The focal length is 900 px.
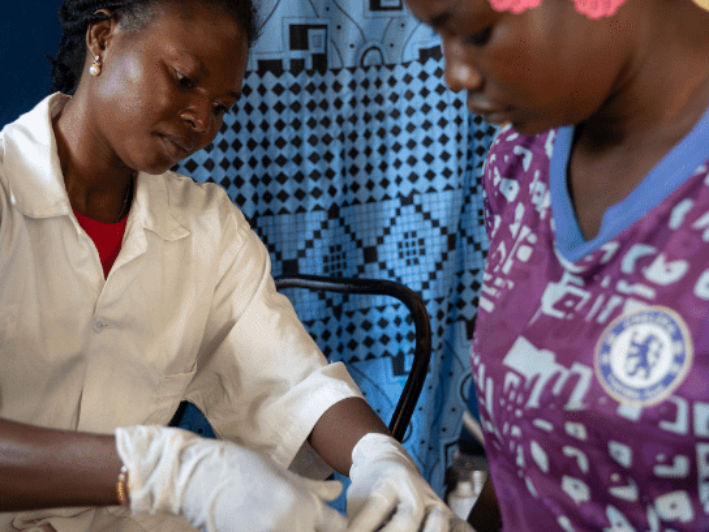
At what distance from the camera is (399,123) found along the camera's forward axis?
2102 millimetres

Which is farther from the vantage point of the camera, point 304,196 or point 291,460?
point 304,196

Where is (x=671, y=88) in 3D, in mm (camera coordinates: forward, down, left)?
(786, -158, -282)

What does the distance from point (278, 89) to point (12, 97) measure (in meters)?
0.57

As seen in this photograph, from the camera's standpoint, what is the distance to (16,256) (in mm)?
1206

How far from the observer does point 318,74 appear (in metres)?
2.02

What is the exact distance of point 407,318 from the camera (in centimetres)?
214

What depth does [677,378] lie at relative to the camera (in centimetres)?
69

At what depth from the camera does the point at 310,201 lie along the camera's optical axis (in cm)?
204

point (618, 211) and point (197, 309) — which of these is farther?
point (197, 309)

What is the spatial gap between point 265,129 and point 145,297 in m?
0.77

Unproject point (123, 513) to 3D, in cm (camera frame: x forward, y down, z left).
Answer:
(130, 35, 33)

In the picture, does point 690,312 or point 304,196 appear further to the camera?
point 304,196

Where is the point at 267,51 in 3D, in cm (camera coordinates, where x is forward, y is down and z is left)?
(196, -46, 19)

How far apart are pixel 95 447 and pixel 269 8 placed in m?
1.24

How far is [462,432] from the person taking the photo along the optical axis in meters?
2.37

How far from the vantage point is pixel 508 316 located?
0.87m

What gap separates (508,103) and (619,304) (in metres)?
0.20

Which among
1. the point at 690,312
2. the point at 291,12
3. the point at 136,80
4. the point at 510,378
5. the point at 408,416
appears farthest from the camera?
the point at 291,12

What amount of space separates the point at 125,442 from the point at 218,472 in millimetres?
101

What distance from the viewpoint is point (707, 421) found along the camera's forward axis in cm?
68

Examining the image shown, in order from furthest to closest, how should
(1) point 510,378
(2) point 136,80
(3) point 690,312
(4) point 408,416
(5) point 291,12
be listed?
(5) point 291,12 → (4) point 408,416 → (2) point 136,80 → (1) point 510,378 → (3) point 690,312

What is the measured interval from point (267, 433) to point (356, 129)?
0.95 metres
